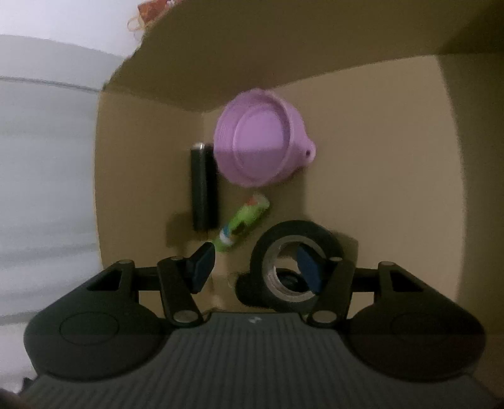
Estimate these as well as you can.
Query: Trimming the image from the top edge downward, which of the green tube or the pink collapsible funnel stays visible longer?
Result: the green tube
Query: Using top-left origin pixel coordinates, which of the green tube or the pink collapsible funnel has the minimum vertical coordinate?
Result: the pink collapsible funnel
